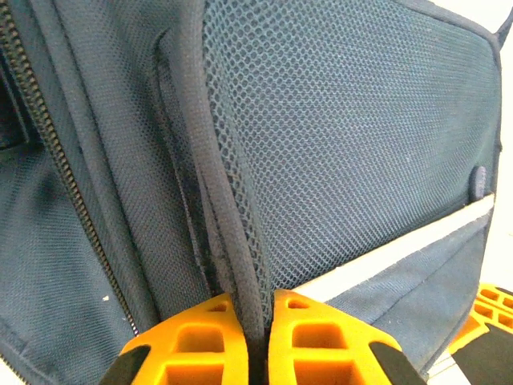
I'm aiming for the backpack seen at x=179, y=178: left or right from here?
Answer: left
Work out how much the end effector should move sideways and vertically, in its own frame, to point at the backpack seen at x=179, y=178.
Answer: left by 24 mm, up by 36 mm
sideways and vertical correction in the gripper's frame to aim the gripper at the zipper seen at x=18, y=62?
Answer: left by 68 mm, up by 66 mm
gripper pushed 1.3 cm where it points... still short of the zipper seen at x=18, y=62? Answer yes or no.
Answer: yes
